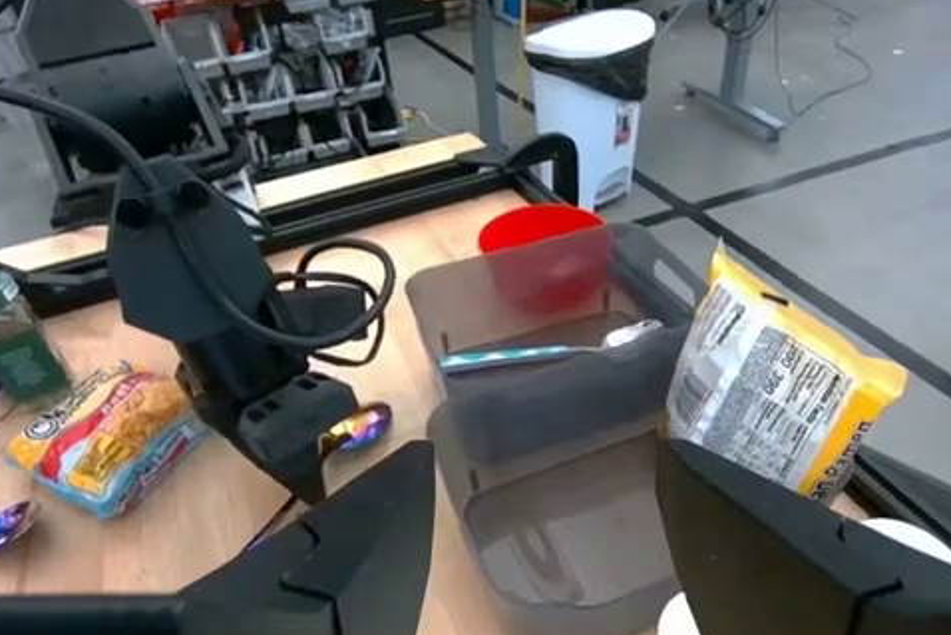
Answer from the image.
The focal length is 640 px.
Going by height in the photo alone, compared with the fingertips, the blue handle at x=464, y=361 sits higher.
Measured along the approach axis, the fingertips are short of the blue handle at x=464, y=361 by 37 centimetres.
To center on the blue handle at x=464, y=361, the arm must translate left.
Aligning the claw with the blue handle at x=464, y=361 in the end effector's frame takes 3 centimetres to the left and 13 centimetres down.
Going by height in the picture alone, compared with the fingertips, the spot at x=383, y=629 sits lower.
